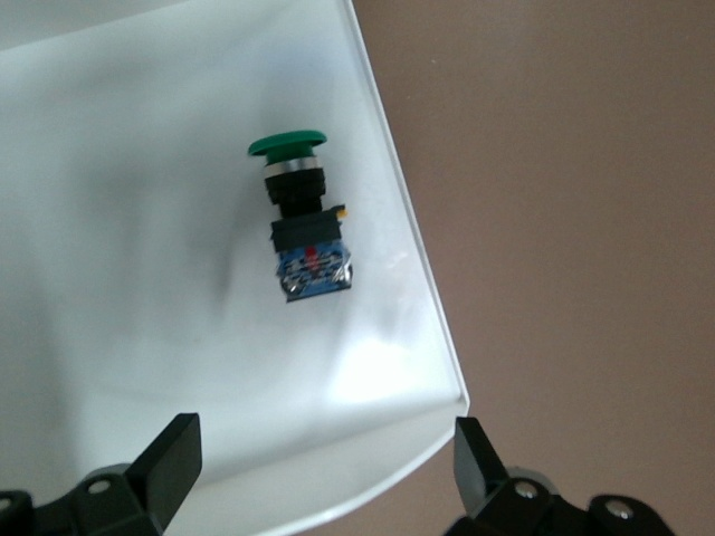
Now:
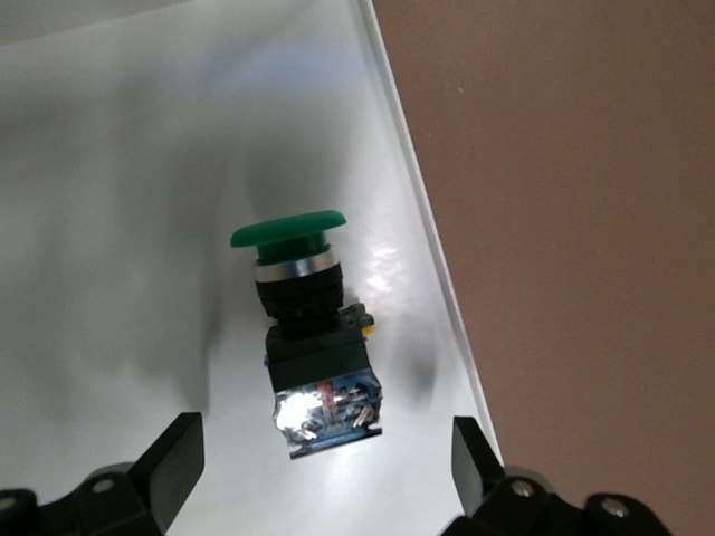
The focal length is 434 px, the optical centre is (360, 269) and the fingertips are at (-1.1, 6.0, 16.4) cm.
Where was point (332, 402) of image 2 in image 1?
[315, 262]
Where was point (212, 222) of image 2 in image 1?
[236, 145]
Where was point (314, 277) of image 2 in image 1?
[303, 172]
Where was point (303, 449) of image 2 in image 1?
[295, 296]
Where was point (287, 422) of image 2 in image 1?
[284, 276]
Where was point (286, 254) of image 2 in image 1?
[284, 156]
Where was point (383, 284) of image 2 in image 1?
[359, 193]
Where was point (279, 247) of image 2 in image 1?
[280, 151]
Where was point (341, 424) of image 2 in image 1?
[322, 279]
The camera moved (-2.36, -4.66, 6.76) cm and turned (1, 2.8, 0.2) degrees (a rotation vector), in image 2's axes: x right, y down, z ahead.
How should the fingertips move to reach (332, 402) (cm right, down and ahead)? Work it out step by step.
Match in image 1: (315, 262)
Lens distortion: small
Corrected for the turn = (315, 262) rotated by (-1, -2.8, -0.2) degrees = (293, 270)
Shift in y = 270 − 402 = -132 px
Pixels from centre = 270 − 269 = 1 px
Depth = (focal length × move down − pixels from centre × move ahead) ÷ shift = (434 × (-4.66) − 1 × 6.76) ÷ (-132) = (-2022.44 − 6.76) ÷ (-132) = -2029.2 ÷ (-132) = 15.4 cm
Right of the camera = (x − centre x) × depth ÷ focal length = (332 − 360) × 15.4 ÷ 434 = -1.0 cm
Down from the camera = (y − centre y) × depth ÷ focal length = (402 − 269) × 15.4 ÷ 434 = 4.7 cm
Offset = (right, down, depth) − fingertips = (-1.0, 4.7, 15.4) − (-1.1, 6.0, 16.4) = (0.1, -1.3, -1.0) cm
Between the fingers? maybe
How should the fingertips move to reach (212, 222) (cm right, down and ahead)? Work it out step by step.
Match in image 1: (236, 145)
Lens distortion: small
Corrected for the turn = (236, 145) rotated by (-1, -2.8, -0.2) degrees = (213, 152)
Shift in y = 152 − 222 = -70 px
Pixels from centre = 152 − 269 = -117 px
Depth = (focal length × move down − pixels from centre × move ahead) ÷ shift = (434 × (-4.66) − (-117) × 6.76) ÷ (-70) = (-2022.44 − (-790.92)) ÷ (-70) = -1231.52 ÷ (-70) = 17.6 cm
Right of the camera = (x − centre x) × depth ÷ focal length = (212 − 360) × 17.6 ÷ 434 = -6.0 cm
Down from the camera = (y − centre y) × depth ÷ focal length = (222 − 269) × 17.6 ÷ 434 = -1.9 cm
Offset = (right, down, depth) − fingertips = (-6.0, -1.9, 17.6) − (-1.1, 6.0, 16.4) = (-4.9, -7.9, 1.2) cm
Between the fingers? no
